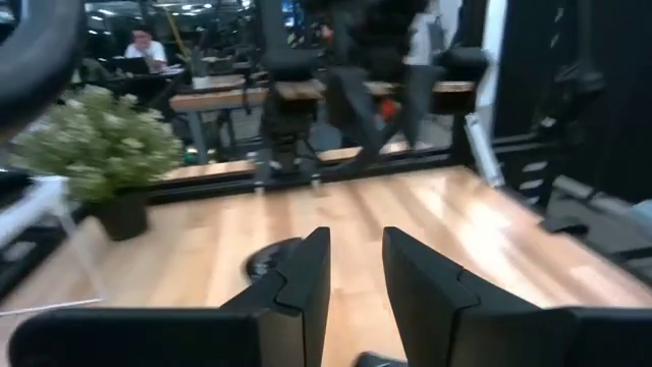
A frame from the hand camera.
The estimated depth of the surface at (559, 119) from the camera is 0.65 m.
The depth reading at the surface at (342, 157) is 0.69 m.
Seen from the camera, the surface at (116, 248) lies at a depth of 0.49 m.
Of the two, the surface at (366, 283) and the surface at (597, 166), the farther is the surface at (597, 166).
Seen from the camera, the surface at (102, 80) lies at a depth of 3.38 m.
